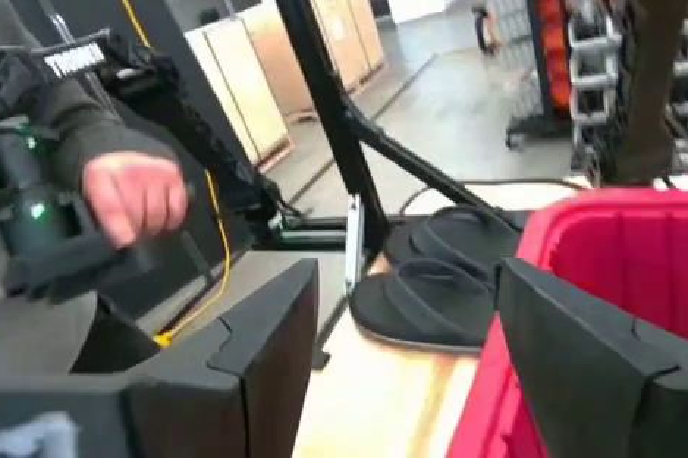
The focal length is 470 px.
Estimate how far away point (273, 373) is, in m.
0.069
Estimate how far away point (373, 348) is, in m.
0.601
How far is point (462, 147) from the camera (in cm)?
285.4
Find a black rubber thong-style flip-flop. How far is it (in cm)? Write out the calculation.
Pixel: (423, 306)
Edge pixels: (416, 347), (428, 260)
Size in pixels = √((428 − 416)² + (347 − 260)²) = 88 px
Real size ≈ 11.5 cm
Distance = focal length × real size / size in pixels = 470 × 11.5 / 88 = 61.4 cm
